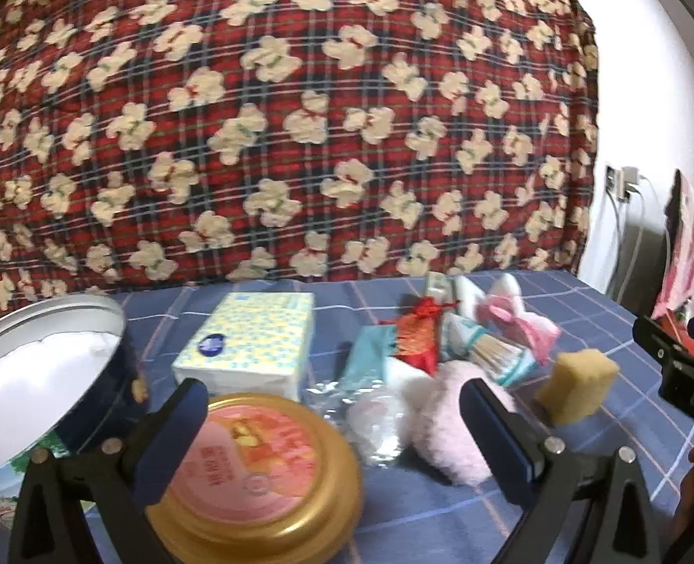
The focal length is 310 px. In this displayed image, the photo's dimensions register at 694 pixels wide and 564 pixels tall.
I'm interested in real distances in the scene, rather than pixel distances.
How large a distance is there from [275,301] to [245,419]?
14.6 cm

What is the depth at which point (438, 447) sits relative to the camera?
15.0cm

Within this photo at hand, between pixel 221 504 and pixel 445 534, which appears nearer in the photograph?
pixel 221 504

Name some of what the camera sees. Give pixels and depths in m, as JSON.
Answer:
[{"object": "gold-rimmed lid", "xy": [261, 480], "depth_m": 0.112}, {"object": "red plaid teddy-bear blanket", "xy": [266, 119], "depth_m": 0.348}, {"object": "counter", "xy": [420, 516], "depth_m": 0.138}, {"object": "teal cloth", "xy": [366, 357], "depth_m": 0.245}]

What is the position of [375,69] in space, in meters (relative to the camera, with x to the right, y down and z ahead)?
(0.045, -0.307, 0.357)

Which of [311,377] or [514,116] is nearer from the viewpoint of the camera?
[311,377]

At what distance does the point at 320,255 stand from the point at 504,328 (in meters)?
0.289

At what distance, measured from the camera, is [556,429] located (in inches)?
7.57

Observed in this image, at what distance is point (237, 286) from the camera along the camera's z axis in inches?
16.80

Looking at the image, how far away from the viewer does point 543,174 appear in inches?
20.09

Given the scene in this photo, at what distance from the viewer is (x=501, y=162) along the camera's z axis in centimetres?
47.6

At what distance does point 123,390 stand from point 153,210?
0.929 ft

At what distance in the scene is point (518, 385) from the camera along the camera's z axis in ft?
0.825

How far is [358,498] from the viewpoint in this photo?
0.122 m

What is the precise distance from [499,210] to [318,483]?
21.65 inches

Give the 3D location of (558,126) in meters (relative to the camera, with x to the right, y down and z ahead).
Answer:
(0.465, -0.343, 0.476)

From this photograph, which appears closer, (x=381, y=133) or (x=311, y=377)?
(x=311, y=377)

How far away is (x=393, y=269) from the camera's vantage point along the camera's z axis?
51.4 centimetres
